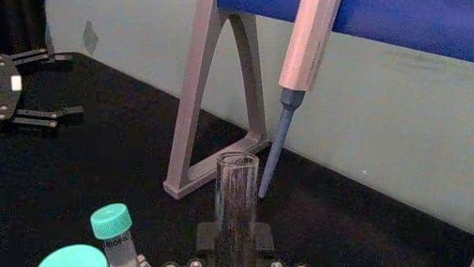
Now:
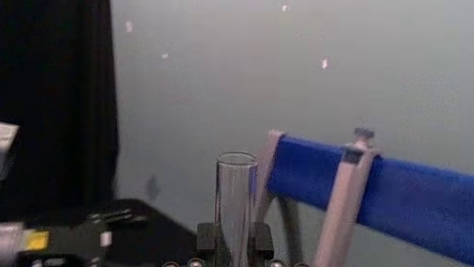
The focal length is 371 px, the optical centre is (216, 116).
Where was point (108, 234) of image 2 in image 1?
[17, 78]
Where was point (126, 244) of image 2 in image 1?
[64, 99]
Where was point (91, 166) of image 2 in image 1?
[13, 18]
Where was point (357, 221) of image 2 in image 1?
[334, 29]
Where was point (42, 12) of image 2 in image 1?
out of view
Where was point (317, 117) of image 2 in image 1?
out of view
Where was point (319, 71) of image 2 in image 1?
out of view
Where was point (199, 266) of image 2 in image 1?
on the gripper
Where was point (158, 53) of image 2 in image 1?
out of view
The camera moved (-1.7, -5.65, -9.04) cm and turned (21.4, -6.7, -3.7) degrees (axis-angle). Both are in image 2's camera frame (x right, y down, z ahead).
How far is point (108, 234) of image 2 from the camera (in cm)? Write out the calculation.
In image 1: (17, 78)
Lens distortion: small
Without the rotation = (17, 78) rotated by (-21.4, 6.7, 3.7) degrees = (64, 206)
Disparity in x = 64 − 108 = -44 px
Pixels from centre = 64 − 216 = -152 px
Depth = (focal length × move right − pixels from centre × move ahead) ÷ disparity = (371 × (-1.7) − (-152) × (-9.04)) ÷ (-44) = (-630.7 − 1374.08) ÷ (-44) = -2004.78 ÷ (-44) = 45.6 cm
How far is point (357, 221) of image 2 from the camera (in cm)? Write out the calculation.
In image 1: (334, 29)
Lens distortion: small
Without the rotation = (334, 29) rotated by (-21.4, 6.7, 3.7) degrees = (383, 178)
Disparity in y = 178 − 221 = -43 px
Pixels from centre = 178 − 116 = 62 px
Depth = (focal length × move down − pixels from centre × move ahead) ÷ disparity = (371 × (-5.65) − 62 × (-9.04)) ÷ (-43) = (-2096.15 − (-560.48)) ÷ (-43) = -1535.67 ÷ (-43) = 35.7 cm
